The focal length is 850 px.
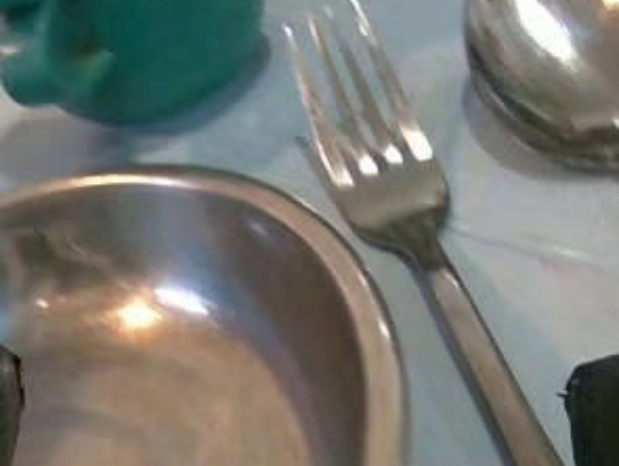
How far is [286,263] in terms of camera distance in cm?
14.6

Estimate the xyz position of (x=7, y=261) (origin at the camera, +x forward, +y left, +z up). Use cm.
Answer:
(18.2, 6.6, -0.6)

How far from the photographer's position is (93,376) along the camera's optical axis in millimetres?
169

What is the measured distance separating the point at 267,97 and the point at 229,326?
0.095 meters

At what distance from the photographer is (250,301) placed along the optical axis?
15.8 cm

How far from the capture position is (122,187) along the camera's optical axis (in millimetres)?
170

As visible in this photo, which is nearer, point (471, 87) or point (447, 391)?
point (447, 391)

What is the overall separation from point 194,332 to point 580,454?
3.34 inches

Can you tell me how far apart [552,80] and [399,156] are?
33 mm

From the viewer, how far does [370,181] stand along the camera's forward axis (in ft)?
0.611

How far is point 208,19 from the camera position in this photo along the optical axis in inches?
8.85

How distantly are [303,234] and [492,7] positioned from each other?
8.0 cm

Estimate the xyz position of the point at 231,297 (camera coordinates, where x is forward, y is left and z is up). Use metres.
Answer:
(0.163, 0.015, -0.012)

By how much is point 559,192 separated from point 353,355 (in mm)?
70

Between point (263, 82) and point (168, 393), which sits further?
point (263, 82)

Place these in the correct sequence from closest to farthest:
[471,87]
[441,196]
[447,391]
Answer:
1. [447,391]
2. [441,196]
3. [471,87]

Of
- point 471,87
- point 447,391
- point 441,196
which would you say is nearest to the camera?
point 447,391

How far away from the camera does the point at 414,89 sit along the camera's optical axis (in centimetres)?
21.5

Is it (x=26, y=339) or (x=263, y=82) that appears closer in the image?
(x=26, y=339)

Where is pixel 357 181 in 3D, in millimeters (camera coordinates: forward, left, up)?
(188, -10, 11)

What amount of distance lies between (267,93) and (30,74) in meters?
0.067

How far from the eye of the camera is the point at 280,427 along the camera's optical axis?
14.2 cm

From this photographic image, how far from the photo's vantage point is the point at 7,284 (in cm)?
18.2
